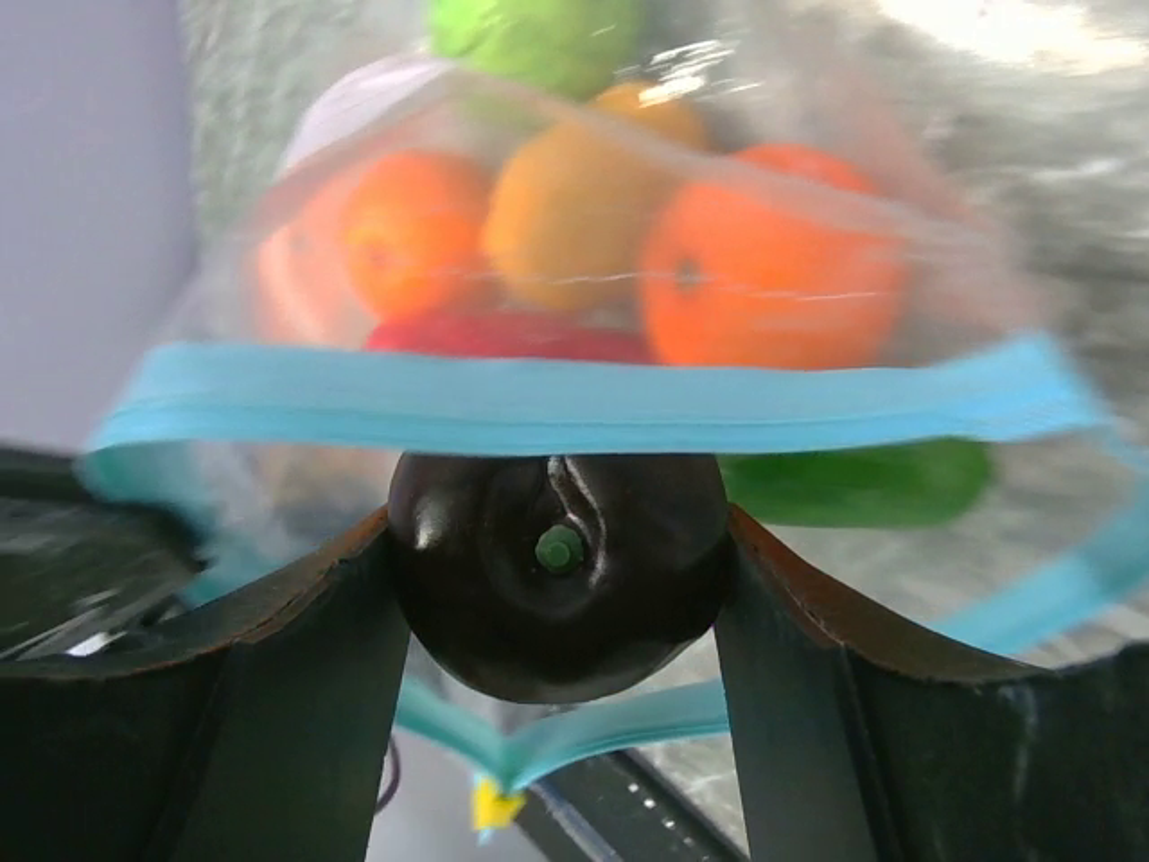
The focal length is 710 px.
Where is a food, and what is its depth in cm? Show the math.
Position in the image: (552, 579)
Edges: (560, 703), (561, 457)
Apparent size = √((561 − 560)² + (703 − 457)²) = 246 px
Physical size ≈ 4.0 cm
Distance = focal length × physical size ÷ apparent size = 710 × 4.0 ÷ 246 = 11.5 cm
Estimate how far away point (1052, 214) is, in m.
0.185
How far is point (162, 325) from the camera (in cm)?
60.9
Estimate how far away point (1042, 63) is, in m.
0.178
